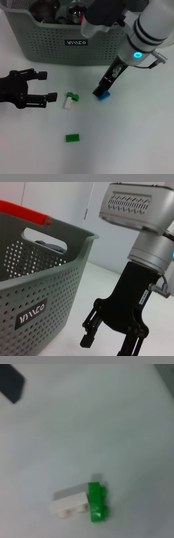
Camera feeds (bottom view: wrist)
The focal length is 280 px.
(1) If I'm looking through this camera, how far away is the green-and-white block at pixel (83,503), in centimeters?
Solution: 22.8 cm
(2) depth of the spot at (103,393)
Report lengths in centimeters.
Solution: 26.8 cm
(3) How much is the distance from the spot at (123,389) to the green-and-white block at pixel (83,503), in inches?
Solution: 4.5 in
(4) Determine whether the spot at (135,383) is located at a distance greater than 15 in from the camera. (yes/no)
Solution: no
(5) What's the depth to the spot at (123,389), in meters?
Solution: 0.266 m
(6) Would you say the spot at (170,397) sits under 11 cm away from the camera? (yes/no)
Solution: no
